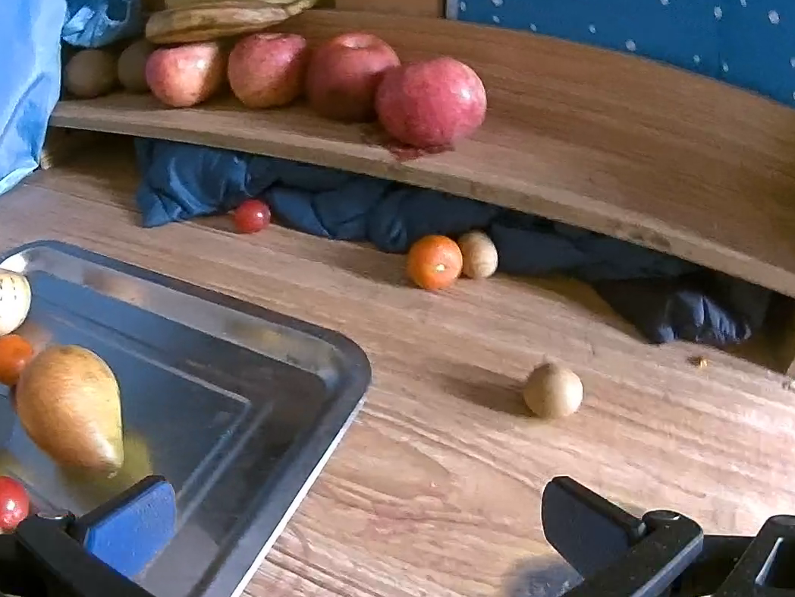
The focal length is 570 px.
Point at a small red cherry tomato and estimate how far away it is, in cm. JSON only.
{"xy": [4, 498], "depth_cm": 21.6}
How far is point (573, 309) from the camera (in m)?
0.335
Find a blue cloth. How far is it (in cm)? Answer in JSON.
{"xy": [661, 292], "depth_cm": 30.4}
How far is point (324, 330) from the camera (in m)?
0.303
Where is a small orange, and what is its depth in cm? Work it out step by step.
Position in the image: (434, 258)
Opposite edges: (406, 262), (462, 262)
Size in pixels = 462 - 406 = 56 px
Physical size ≈ 3.4 cm
Depth = focal length · physical size / size in pixels = 570 · 3.4 / 56 = 34.6 cm
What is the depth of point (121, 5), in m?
0.426
